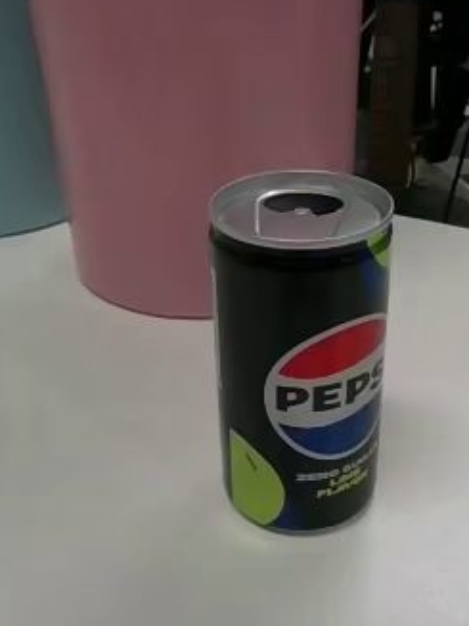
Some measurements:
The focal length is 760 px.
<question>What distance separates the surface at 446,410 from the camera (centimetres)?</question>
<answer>about 29.1 centimetres</answer>
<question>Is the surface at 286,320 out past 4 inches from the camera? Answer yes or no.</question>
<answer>yes</answer>
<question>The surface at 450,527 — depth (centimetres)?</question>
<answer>about 24.0 centimetres</answer>
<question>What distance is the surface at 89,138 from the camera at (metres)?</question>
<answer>about 0.328 metres</answer>
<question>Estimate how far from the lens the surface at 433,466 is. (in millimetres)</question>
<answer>about 265 millimetres</answer>
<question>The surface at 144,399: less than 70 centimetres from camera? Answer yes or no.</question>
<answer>yes</answer>
